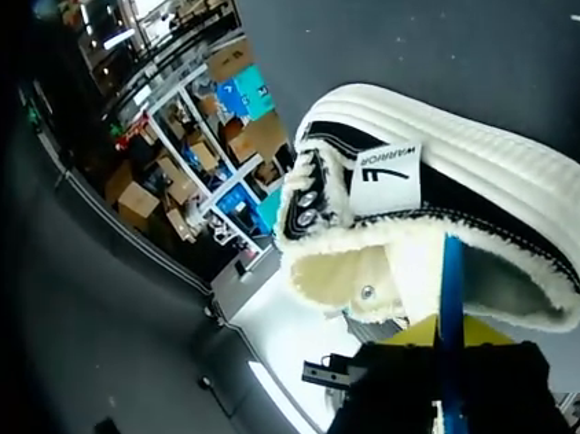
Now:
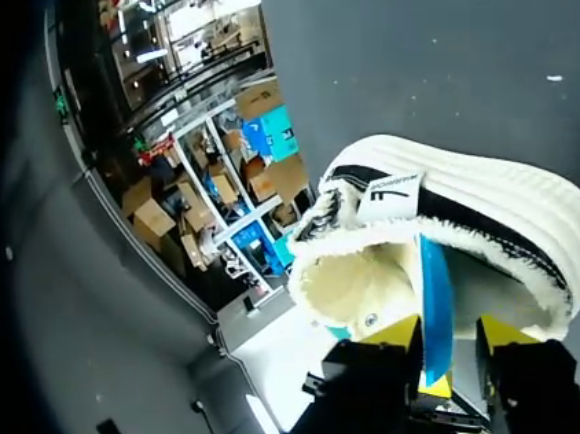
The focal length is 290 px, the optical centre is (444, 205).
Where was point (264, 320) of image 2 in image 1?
[257, 282]
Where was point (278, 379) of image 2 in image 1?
[277, 340]
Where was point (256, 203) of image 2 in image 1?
[237, 165]
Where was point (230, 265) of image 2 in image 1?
[218, 232]
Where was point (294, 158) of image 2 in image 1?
[271, 114]
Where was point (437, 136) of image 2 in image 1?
[429, 92]
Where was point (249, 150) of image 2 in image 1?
[225, 113]
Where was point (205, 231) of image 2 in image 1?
[189, 202]
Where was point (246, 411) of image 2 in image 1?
[251, 378]
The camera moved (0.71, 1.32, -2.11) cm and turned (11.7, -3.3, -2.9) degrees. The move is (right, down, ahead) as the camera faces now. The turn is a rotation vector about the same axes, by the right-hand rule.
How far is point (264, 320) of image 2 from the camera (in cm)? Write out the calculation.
Same point in image 1: (257, 282)
Lens distortion: too large to triangulate
Estimated depth: about 323.1 cm
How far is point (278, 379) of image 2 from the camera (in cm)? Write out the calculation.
Same point in image 1: (277, 340)
Lens distortion: too large to triangulate
Estimated depth: about 282.2 cm
